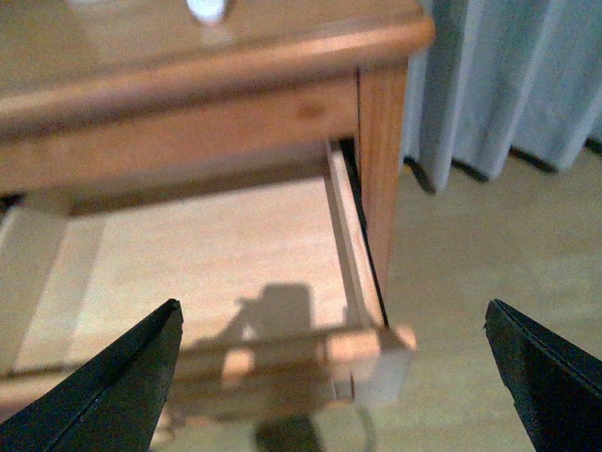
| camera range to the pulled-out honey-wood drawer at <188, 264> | 41 cm |
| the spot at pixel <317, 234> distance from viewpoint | 40 cm |
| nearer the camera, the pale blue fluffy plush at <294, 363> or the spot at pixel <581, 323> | not found |
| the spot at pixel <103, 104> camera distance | 28 cm |
